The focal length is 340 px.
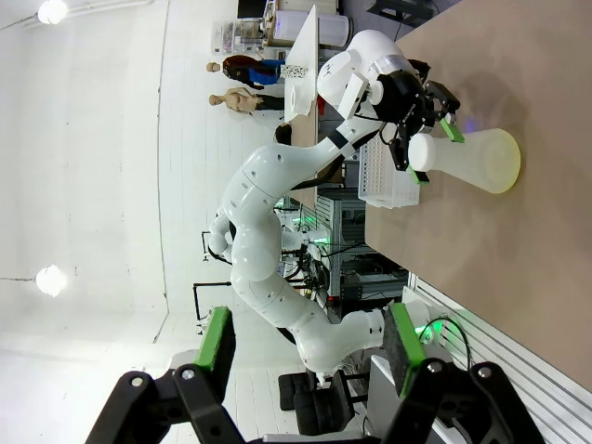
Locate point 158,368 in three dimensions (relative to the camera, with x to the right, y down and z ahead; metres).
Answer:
(-1.662, 1.760, 3.566)

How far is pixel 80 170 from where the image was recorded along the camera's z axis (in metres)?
4.402

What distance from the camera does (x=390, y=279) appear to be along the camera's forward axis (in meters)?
2.270

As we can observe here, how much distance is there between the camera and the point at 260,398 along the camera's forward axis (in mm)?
3029

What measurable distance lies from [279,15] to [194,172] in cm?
256.3

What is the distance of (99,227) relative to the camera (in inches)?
180.30

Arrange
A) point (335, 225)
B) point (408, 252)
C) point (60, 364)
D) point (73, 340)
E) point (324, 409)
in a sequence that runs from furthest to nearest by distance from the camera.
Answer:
point (73, 340)
point (60, 364)
point (324, 409)
point (335, 225)
point (408, 252)

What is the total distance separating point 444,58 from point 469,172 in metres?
0.326

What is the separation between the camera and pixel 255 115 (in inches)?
189.43

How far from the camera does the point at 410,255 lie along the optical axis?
2.570 ft

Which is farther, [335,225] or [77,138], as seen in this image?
[77,138]

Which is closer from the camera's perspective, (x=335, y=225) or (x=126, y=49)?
(x=335, y=225)

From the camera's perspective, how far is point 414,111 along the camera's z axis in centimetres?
46.8

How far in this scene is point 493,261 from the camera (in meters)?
0.497

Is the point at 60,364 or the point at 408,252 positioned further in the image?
the point at 60,364

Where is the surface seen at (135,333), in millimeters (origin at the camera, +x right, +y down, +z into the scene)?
(-2294, 1575, 4246)

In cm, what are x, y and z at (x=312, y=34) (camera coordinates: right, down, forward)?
(9.2, -104.2, 167.6)

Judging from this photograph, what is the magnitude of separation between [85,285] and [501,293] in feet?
18.527

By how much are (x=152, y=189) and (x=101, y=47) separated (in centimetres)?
250.3

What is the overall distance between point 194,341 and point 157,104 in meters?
3.447

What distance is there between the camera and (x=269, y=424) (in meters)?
2.678

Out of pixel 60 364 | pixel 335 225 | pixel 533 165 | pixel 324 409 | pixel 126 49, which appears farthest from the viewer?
pixel 126 49

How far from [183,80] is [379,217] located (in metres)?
4.570
